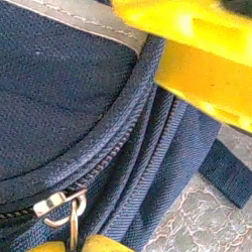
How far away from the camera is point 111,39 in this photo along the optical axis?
0.407 ft

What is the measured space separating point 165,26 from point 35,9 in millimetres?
60

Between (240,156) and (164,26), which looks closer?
(164,26)

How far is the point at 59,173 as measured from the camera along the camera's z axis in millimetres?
109

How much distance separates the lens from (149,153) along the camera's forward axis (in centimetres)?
13.4

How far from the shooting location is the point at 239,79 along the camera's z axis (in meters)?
0.12

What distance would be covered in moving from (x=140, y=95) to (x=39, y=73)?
0.103 feet

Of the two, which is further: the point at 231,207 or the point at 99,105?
the point at 231,207

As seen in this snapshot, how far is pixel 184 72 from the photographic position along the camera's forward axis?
126 millimetres

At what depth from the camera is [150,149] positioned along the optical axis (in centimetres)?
13.4

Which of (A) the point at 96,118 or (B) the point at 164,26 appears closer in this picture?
(B) the point at 164,26

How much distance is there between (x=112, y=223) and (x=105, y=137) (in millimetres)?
34

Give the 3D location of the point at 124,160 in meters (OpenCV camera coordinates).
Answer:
(-0.001, 0.011, 0.130)

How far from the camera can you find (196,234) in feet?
0.76

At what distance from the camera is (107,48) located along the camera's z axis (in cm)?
12.4

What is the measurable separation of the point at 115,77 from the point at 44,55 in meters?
0.02

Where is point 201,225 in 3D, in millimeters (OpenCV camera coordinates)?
(42, 56, 234)
